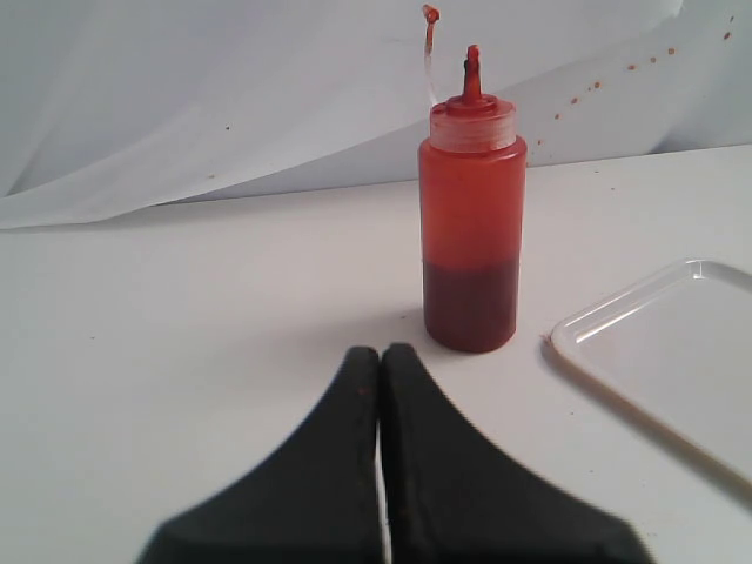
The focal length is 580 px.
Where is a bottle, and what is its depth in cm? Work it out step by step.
Position in the image: (474, 153)
Opposite edges: (420, 195), (522, 201)
Span in pixels = √((522 - 420)² + (201 - 195)²) = 102 px
True span ≈ 6.5 cm
Depth = focal length · true span / span in pixels = 580 · 6.5 / 102 = 37.0 cm
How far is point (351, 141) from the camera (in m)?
0.625
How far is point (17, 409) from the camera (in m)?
0.387
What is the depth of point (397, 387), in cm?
9.8
